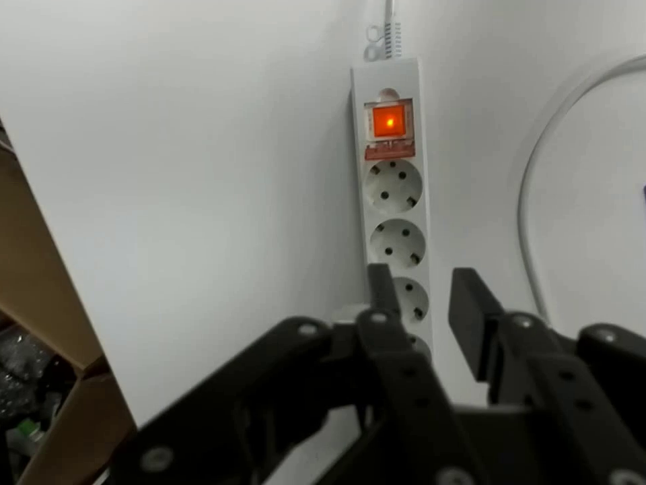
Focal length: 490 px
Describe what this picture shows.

A white power strip with a lit orange-red switch lies on a white surface, with a black gripper in the foreground, a white cable on the right and an open cardboard box on the left.

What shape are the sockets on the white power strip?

The sockets are round.

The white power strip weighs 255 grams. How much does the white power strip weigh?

The white power strip weighs 255 grams.

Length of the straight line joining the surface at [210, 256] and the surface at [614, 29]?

342 mm.

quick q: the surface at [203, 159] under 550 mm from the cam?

Yep.

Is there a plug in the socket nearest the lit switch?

No, that socket is empty.

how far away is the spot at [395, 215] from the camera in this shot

348 mm.

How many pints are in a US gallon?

There are 8 pints in a US gallon.

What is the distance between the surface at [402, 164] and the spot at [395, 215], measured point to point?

36 mm.

